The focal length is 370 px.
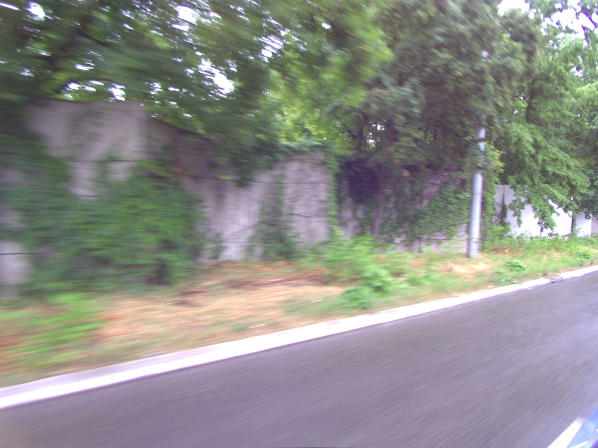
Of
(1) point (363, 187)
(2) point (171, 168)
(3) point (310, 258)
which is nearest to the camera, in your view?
(2) point (171, 168)

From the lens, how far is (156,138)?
23.6ft

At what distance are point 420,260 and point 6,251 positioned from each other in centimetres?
918

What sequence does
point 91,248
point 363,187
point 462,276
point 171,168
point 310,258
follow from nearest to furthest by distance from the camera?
point 91,248 < point 171,168 < point 462,276 < point 310,258 < point 363,187

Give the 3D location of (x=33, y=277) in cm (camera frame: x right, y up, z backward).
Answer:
(-405, -78, -585)

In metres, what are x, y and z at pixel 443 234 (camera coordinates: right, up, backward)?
(5.11, -0.36, -12.89)

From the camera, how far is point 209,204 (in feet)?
29.4

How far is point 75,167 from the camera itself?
6.46 meters

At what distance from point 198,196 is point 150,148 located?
133 cm

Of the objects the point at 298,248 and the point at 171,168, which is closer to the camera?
the point at 171,168

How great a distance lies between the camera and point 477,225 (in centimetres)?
1174

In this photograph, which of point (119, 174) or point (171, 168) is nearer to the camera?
point (119, 174)

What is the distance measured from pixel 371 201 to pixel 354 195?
766 mm

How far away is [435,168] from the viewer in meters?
12.8

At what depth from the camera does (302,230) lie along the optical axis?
9.81m

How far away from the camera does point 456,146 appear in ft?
37.6

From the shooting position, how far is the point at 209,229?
8.96 metres

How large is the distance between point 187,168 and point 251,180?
1.76 m

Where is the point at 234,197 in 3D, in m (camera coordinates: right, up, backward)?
(-1.63, 0.64, -9.44)

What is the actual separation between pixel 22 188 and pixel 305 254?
19.4ft

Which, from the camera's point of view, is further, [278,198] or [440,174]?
[440,174]

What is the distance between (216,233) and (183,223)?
2.03 m

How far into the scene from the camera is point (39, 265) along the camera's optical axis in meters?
6.28
